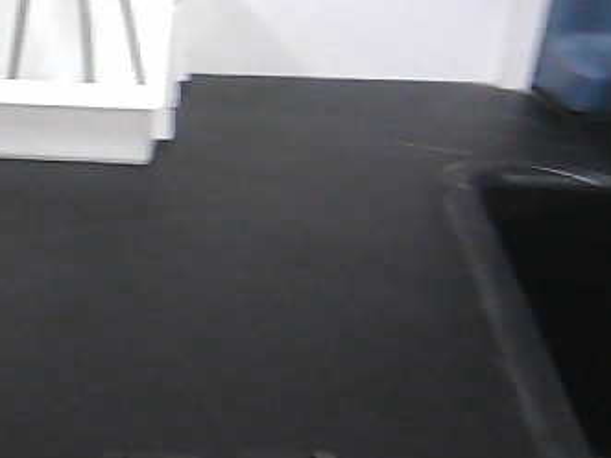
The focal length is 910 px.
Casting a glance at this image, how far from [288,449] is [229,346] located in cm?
8.4

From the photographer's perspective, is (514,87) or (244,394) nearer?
(244,394)

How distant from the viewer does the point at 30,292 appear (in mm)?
520

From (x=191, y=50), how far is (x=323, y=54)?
0.409 ft

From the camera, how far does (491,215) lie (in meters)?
0.70

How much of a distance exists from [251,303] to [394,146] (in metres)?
0.26

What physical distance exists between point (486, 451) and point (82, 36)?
0.52m

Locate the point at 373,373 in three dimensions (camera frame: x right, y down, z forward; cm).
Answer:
(3.5, 7.5, 47.5)

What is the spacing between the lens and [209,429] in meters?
0.43

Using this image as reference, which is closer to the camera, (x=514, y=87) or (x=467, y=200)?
(x=467, y=200)

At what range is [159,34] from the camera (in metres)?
0.66

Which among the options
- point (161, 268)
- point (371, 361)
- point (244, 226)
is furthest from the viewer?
point (244, 226)

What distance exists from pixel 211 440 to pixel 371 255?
206mm

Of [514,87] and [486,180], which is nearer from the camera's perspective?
[486,180]

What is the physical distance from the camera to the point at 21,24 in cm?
69.3

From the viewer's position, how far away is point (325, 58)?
2.869 ft

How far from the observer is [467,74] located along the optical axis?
0.88 metres

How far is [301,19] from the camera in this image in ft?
2.81

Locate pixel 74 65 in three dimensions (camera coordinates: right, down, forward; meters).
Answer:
(-0.205, -0.146, 0.811)

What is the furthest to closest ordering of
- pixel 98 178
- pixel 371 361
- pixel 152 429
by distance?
pixel 98 178, pixel 371 361, pixel 152 429

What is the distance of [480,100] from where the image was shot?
0.84m

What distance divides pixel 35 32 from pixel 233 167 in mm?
201

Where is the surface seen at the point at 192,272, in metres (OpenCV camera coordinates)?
(-0.068, 0.026, 0.553)
